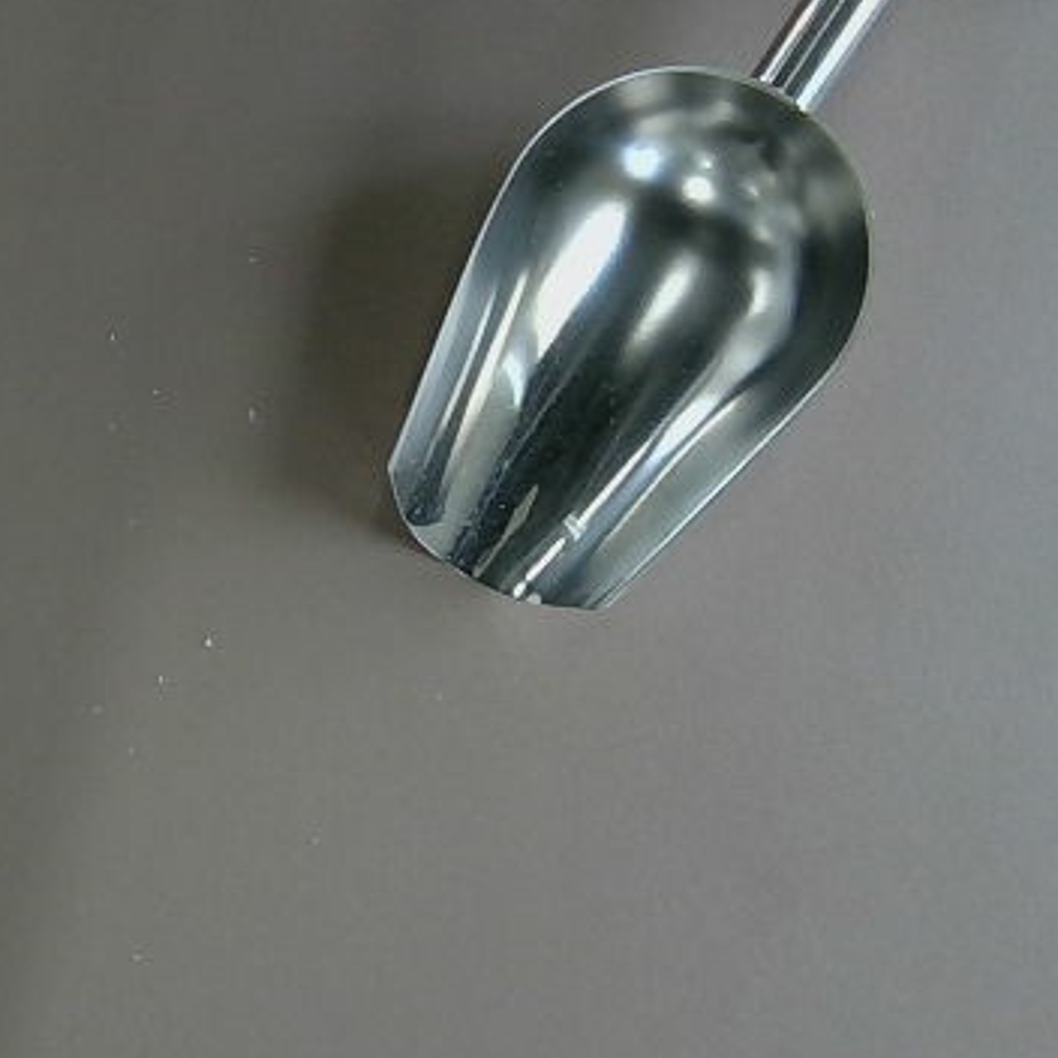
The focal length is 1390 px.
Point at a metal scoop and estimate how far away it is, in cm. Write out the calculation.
Pixel: (665, 278)
Edges: (580, 100), (868, 244)
Apparent span = √((868 − 580)² + (244 − 100)²) = 322 px
Actual span ≈ 8.1 cm
Distance from the camera = focal length × actual span / apparent span = 1390 × 8.1 / 322 = 35.0 cm
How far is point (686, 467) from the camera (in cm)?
36.2
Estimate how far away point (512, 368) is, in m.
0.364
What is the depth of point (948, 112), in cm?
39.6
